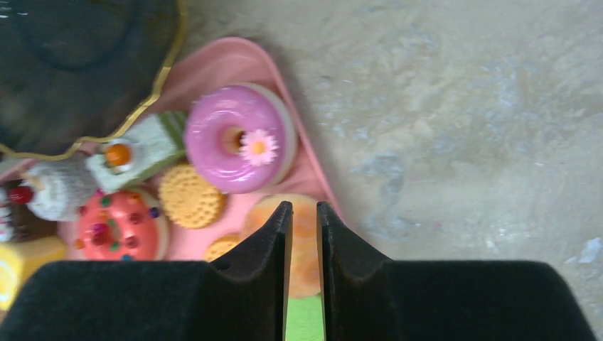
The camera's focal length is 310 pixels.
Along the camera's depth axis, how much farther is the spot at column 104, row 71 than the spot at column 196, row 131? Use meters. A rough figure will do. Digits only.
0.04
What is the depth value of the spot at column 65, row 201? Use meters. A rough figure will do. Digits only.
0.22
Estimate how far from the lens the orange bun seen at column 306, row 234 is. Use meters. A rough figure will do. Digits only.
0.17
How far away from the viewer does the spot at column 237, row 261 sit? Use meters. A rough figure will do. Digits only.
0.08
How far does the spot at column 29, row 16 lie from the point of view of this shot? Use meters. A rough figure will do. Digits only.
0.23
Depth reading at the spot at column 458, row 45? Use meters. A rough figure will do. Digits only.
0.17
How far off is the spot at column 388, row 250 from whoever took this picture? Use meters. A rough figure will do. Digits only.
0.20
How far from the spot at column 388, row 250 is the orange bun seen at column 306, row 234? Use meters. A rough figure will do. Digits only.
0.06
